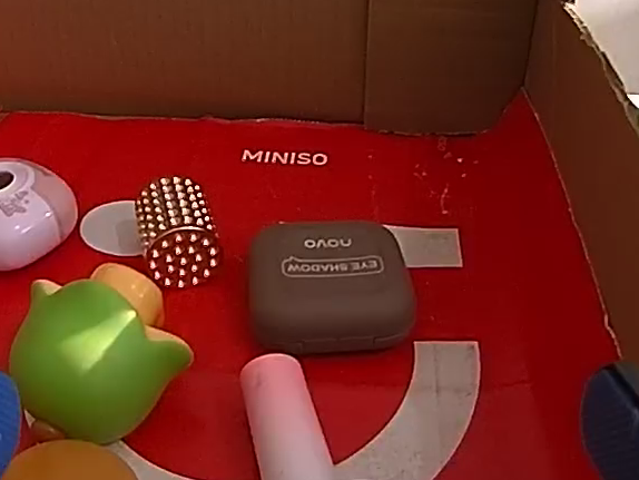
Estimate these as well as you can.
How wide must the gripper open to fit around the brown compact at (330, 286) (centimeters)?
4.7 cm wide.
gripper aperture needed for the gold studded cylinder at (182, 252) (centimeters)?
2.4 cm wide.
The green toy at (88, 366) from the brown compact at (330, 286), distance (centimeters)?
The distance is about 7.3 cm.
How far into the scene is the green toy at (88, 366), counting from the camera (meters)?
Roughly 0.151 m from the viewpoint.
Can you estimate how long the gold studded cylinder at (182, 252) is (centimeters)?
Roughly 3.7 cm at its longest.
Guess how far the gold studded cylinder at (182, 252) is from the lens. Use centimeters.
That's 21.4 cm.
